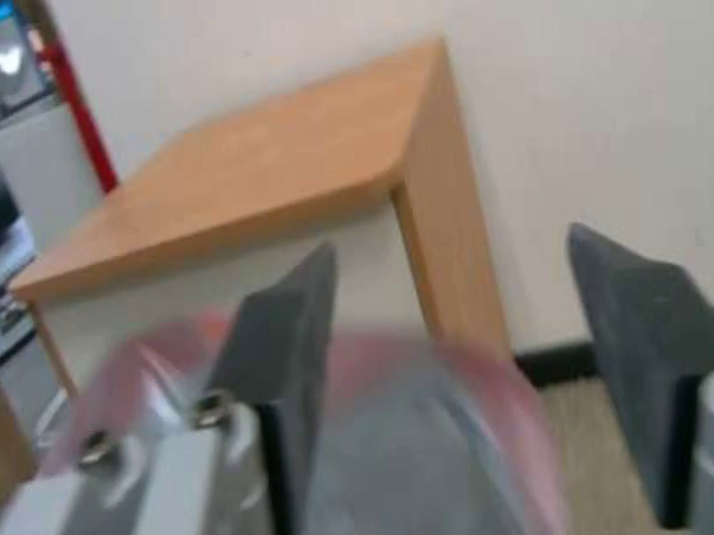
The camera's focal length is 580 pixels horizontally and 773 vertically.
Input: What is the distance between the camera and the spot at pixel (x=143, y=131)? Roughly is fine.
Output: Depth: 0.87 m.
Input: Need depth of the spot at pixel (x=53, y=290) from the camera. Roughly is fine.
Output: 0.54 m or so.
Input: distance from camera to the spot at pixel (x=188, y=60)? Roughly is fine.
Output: The camera is 0.81 m from the spot at pixel (x=188, y=60).
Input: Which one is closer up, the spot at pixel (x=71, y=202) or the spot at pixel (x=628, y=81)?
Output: The spot at pixel (x=628, y=81), it seems.
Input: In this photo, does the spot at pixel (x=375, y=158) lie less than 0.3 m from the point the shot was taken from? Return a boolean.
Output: false
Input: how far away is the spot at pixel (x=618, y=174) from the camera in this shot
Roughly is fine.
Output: 0.72 m from the camera.
